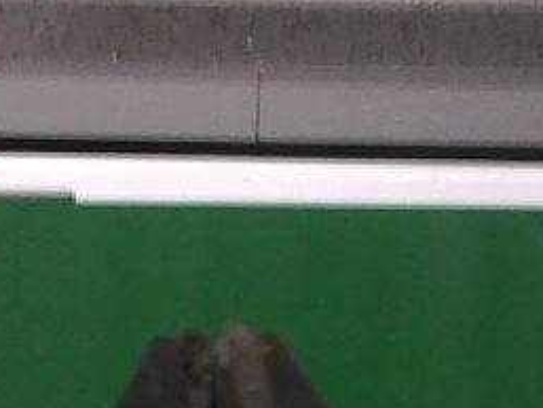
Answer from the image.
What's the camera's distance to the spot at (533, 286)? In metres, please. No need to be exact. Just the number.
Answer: 0.38
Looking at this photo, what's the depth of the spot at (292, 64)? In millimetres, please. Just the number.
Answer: 601
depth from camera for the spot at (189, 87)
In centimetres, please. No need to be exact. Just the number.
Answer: 62
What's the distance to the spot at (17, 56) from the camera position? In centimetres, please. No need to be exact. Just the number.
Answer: 59
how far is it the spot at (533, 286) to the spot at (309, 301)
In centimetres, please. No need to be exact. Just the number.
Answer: 8
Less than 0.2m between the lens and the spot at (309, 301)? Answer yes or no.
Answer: No
